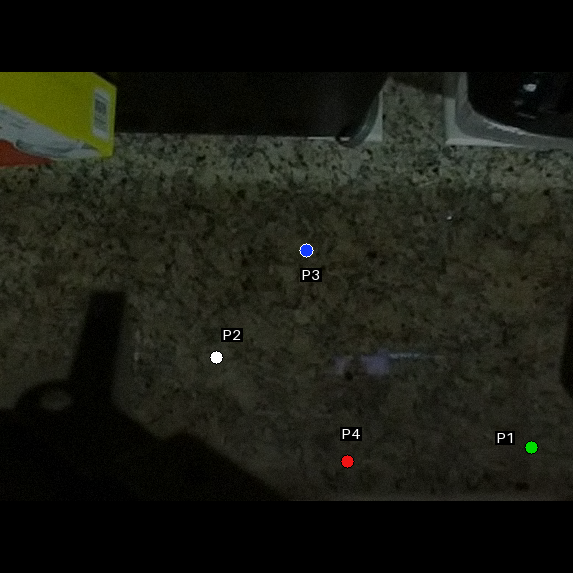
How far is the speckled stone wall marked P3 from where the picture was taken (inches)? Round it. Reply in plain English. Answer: The speckled stone wall marked P3 lies at roughly 30 inches from the camera.
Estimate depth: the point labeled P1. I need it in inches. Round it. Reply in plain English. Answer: The point labeled P1 is at a depth of 30 inches.
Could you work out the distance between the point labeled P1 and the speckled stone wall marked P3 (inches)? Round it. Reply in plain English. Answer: A straight line from the point labeled P1 to the speckled stone wall marked P3 would be 11 inches long.
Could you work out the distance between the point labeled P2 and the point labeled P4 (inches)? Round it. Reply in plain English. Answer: Taking depth into account, the point labeled P2 and the point labeled P4 are 6 inches apart.
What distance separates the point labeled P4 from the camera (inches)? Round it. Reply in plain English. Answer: The point labeled P4 is at a depth of 29 inches.
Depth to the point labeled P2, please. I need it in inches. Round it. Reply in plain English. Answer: The estimated depth of the point labeled P2 from the camera is 29 inches.
